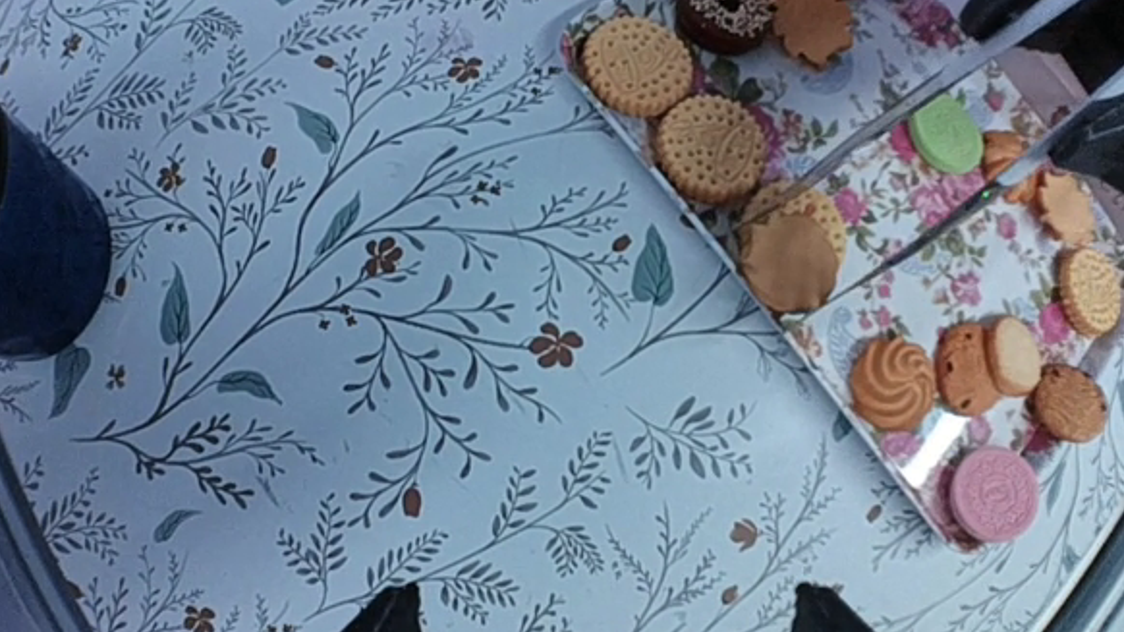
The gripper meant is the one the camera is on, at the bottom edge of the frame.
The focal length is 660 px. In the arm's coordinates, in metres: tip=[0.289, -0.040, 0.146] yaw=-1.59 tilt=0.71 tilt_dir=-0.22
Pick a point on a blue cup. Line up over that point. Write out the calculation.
Blue cup: at (31, 238)
Going straight down, the gripper lands at: (542, 523)
Gap right in the image: about -0.185 m
Gap up in the image: about 0.083 m
Image right, in the arm's axes = (cos(yaw), sin(yaw)) = (cos(-1.59), sin(-1.59)) = (-0.019, -1.000)
Image up, in the arm's axes = (-sin(yaw), cos(yaw)) = (1.000, -0.019)
Move = gap right * image right + gap up * image up = -0.185 * (-0.019, -1.000) + 0.083 * (1.000, -0.019) = (0.087, 0.183) m
Goal = tip + move = (0.289, -0.040) + (0.087, 0.183) = (0.376, 0.143) m
Distance to move = sqrt(0.087^2 + 0.183^2) = 0.203 m
Lined up already (within 0.02 m)? 0.203 >= 0.02, so no
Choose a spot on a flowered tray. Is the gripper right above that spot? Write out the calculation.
Flowered tray: at (873, 209)
Going straight down, the gripper lands at: (542, 523)
Gap right in the image: about 0.148 m
Gap up in the image: about 0.131 m
Image right, in the arm's axes = (cos(yaw), sin(yaw)) = (cos(-1.59), sin(-1.59)) = (-0.019, -1.000)
Image up, in the arm's axes = (-sin(yaw), cos(yaw)) = (1.000, -0.019)
Move = gap right * image right + gap up * image up = 0.148 * (-0.019, -1.000) + 0.131 * (1.000, -0.019) = (0.128, -0.150) m
Goal = tip + move = (0.289, -0.040) + (0.128, -0.150) = (0.417, -0.190) m
Distance to move = sqrt(0.128^2 + (-0.150)^2) = 0.197 m
Lined up (within 0.02 m)? 0.197 >= 0.02, so no
